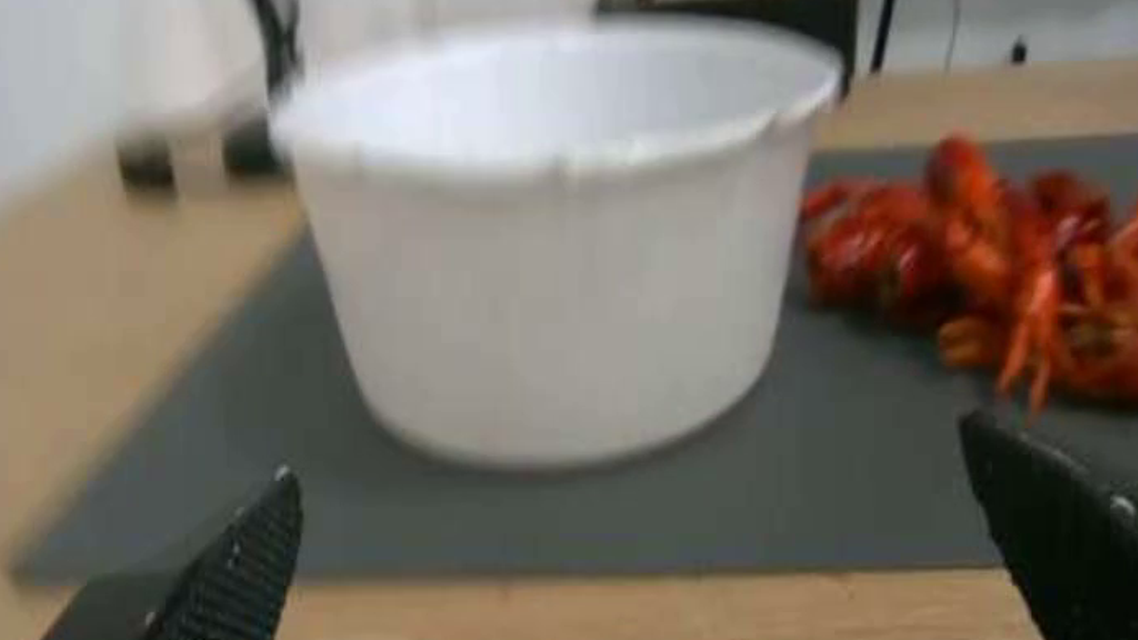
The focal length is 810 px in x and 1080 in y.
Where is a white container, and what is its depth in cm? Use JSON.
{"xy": [551, 205], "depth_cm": 24.5}
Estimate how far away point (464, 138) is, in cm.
43.6
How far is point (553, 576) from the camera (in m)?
0.233
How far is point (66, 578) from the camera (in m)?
0.251
